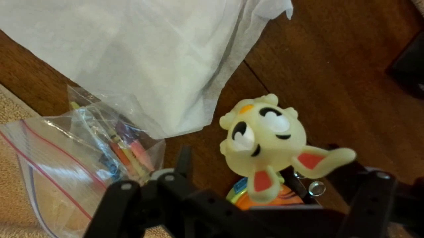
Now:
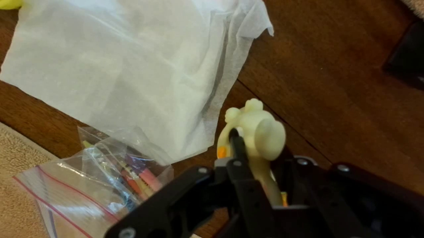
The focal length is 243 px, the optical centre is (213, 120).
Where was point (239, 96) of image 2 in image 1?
[243, 79]
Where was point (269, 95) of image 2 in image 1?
[273, 81]
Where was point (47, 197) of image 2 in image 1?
[30, 153]
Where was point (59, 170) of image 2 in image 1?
[46, 127]
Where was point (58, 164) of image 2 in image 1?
[45, 121]
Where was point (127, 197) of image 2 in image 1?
[117, 166]
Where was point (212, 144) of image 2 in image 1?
[209, 123]
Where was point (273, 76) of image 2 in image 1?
[279, 63]
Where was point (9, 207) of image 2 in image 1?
out of view
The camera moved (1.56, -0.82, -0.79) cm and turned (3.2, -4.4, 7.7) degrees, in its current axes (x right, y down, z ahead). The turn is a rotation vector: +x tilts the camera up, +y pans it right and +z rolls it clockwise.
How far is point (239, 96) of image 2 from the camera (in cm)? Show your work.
Same point in image 1: (243, 79)
Lens distortion: small
Without the rotation = (243, 79) rotated by (-3.2, 4.4, -7.7) degrees = (257, 88)
Shift in x = 257 − 239 = 18 px
Pixels from centre = 257 − 213 = 44 px
Depth = (focal length × move right − pixels from centre × move ahead) / shift = (243 × 1.56 − 44 × (-0.79)) / 18 = (379.08 − (-34.76)) / 18 = 413.84 / 18 = 23.0 cm
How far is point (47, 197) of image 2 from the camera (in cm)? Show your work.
Same point in image 1: (30, 153)
Lens distortion: small
Without the rotation = (30, 153) rotated by (-3.2, 4.4, -7.7) degrees = (62, 187)
Shift in x = 62 − 47 = 15 px
Pixels from centre = 62 − 213 = -151 px
Depth = (focal length × move right − pixels from centre × move ahead) / shift = (243 × 1.56 − (-151) × (-0.79)) / 15 = (379.08 − 119.29) / 15 = 259.79 / 15 = 17.3 cm
